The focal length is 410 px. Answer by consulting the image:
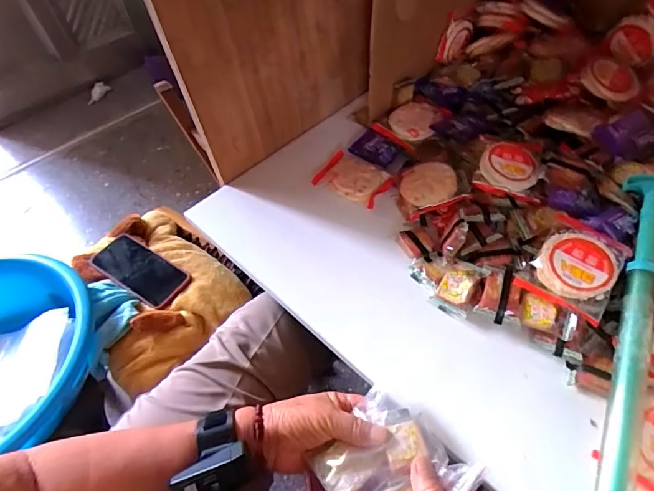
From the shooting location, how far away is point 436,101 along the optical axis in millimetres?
752

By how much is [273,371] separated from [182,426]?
0.129m

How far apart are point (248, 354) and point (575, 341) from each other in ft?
1.224

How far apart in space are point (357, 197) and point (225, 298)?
10.14 inches

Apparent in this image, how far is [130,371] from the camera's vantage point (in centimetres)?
55.7

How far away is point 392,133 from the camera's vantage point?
0.682 metres

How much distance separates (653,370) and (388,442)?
0.284m

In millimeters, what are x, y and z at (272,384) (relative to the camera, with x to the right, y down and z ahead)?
(-66, 169, 497)

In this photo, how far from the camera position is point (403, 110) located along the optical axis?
722mm

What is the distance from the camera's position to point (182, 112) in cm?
87.6

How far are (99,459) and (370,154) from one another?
534 mm

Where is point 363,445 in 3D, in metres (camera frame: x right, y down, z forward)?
(0.035, 0.194, 0.399)

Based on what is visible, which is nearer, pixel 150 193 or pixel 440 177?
pixel 440 177

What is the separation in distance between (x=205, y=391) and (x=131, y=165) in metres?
1.145

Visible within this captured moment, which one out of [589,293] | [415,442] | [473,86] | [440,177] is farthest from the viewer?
[473,86]

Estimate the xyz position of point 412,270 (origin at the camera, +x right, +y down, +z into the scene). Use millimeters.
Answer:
(112, 32, 538)

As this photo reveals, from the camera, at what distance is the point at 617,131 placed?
0.590 m

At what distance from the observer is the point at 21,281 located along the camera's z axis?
2.136ft

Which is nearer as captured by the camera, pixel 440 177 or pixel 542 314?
pixel 542 314

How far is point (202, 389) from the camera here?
0.469 meters

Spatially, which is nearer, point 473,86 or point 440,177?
point 440,177

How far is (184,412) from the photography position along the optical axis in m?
0.454

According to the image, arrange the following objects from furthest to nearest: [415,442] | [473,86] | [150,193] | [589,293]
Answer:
1. [150,193]
2. [473,86]
3. [589,293]
4. [415,442]
